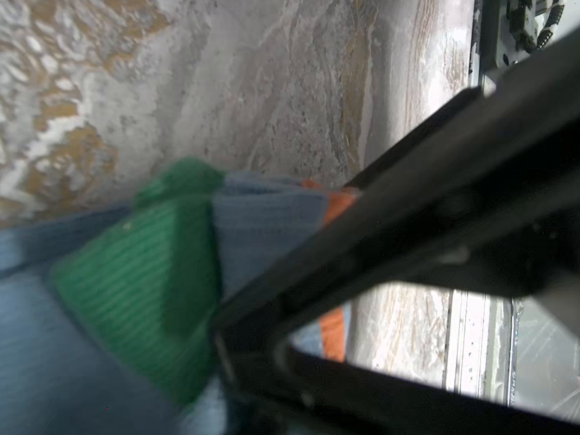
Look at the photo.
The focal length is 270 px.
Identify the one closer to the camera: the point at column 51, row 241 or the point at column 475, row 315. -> The point at column 51, row 241
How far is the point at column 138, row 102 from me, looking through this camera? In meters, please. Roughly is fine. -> 0.07 meters
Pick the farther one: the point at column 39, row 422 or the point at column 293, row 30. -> The point at column 293, row 30
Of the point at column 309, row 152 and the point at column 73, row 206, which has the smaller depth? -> The point at column 73, row 206
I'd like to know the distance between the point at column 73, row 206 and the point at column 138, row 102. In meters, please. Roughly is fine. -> 0.03 meters
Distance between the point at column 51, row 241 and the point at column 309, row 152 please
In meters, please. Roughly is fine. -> 0.08 meters
